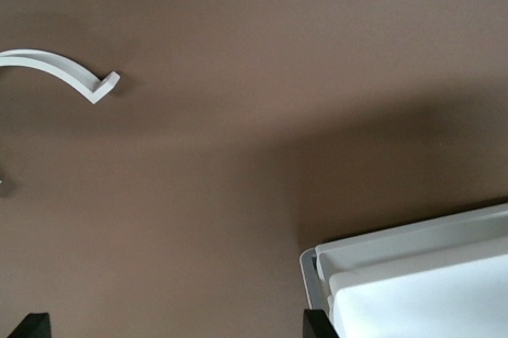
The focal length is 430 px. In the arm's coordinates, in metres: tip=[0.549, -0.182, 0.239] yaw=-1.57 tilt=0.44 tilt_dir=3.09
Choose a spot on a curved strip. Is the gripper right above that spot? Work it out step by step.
Curved strip: pixel (55, 65)
Spot straight below the gripper: (200, 87)
Error right in the picture ≈ -0.118 m
Error up in the picture ≈ 0.028 m
Picture right, in the arm's axes = (cos(yaw), sin(yaw)) = (cos(-1.57), sin(-1.57)) = (0.001, -1.000)
Picture up, in the arm's axes = (-sin(yaw), cos(yaw)) = (1.000, 0.001)
Move = error right × picture right + error up × picture up = -0.118 × (0.001, -1.000) + 0.028 × (1.000, 0.001) = (0.028, 0.118) m
New position = tip + move = (0.549, -0.182) + (0.028, 0.118) = (0.577, -0.064) m
Distance to move = √(0.028² + 0.118²) = 0.121 m
Lined up (within 0.02 m)? 0.121 ≥ 0.02, so no
